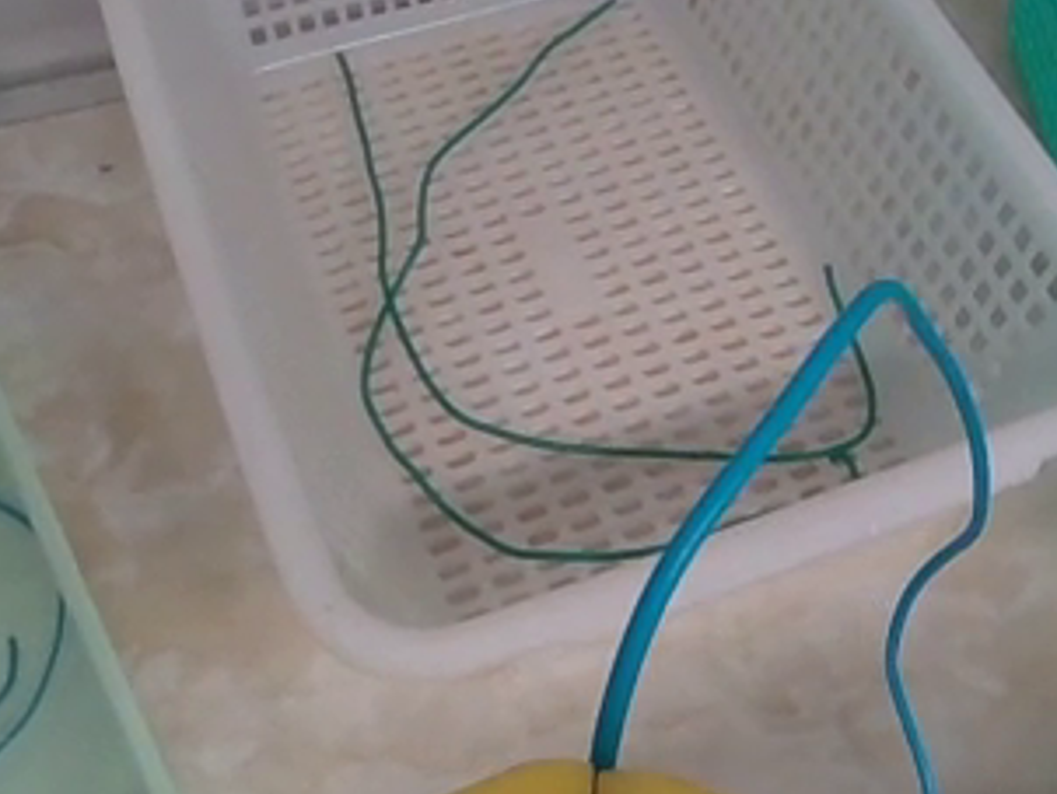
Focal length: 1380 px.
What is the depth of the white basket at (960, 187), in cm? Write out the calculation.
Physical span ≈ 26.3 cm
Edge pixels: (192, 297), (974, 56)
Span in pixels = √((974 − 192)² + (297 − 56)²) = 818 px
Distance from the camera = focal length × physical span ÷ span in pixels = 1380 × 26.3 ÷ 818 = 44.4 cm
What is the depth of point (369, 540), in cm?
45.7
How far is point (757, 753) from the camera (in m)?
0.435
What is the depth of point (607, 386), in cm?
50.0
